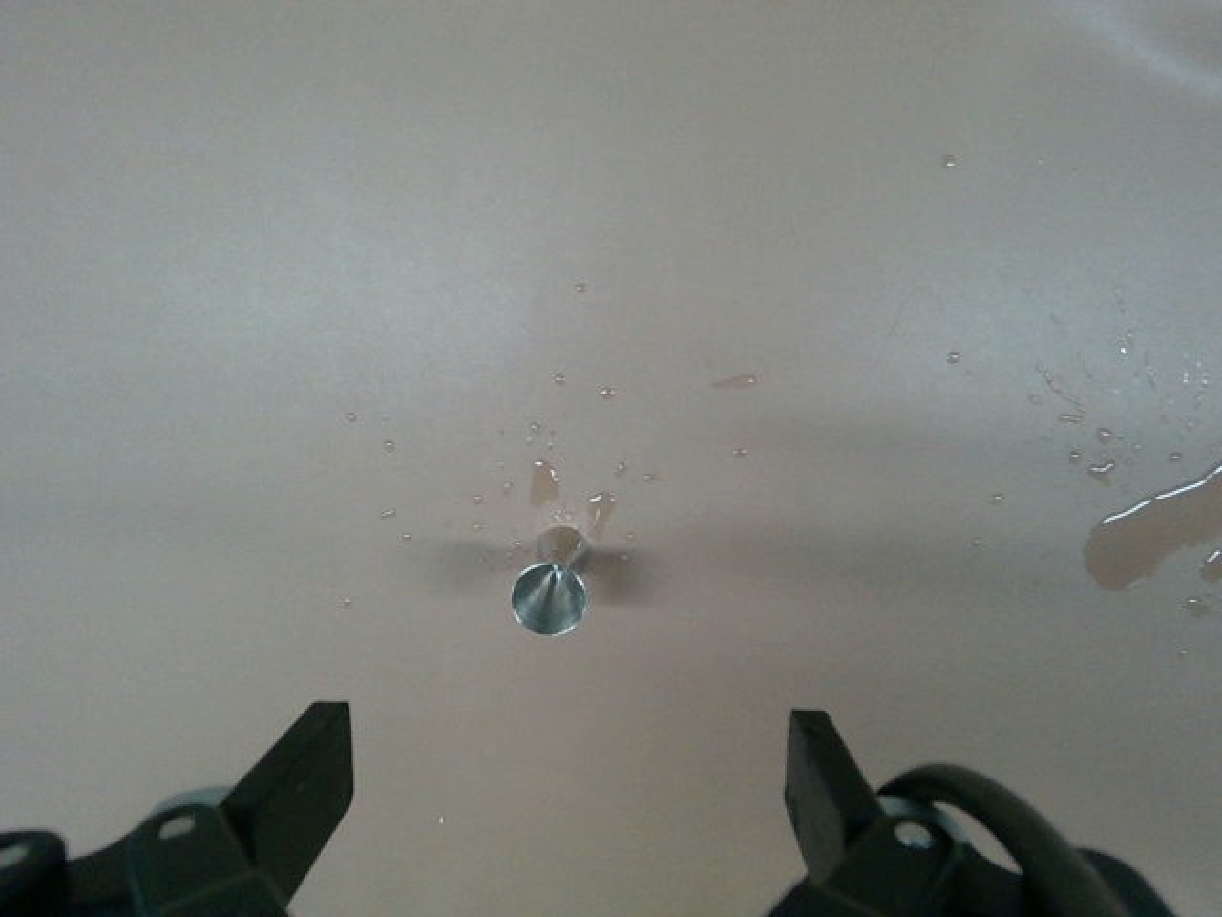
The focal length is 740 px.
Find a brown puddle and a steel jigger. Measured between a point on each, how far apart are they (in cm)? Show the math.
Brown puddle: at (1156, 533), depth: about 57.6 cm
Steel jigger: at (548, 583), depth: about 47.5 cm
Difference across the image: about 46.7 cm
Depth difference = 57.6 - 47.5 = 10.1 cm
Straight-line distance = sqrt(difference across the image^2 + depth difference^2) = sqrt(46.7^2 + 10.1^2) = 47.8 cm
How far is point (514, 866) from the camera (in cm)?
62.3
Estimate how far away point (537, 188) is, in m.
0.541
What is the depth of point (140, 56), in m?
0.530
